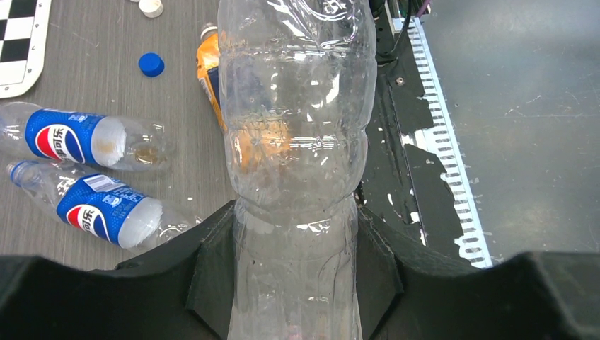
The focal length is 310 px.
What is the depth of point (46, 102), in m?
0.39
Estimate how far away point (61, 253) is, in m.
0.34
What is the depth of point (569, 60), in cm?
41.0
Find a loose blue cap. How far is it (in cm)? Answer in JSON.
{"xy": [150, 64], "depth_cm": 39.8}
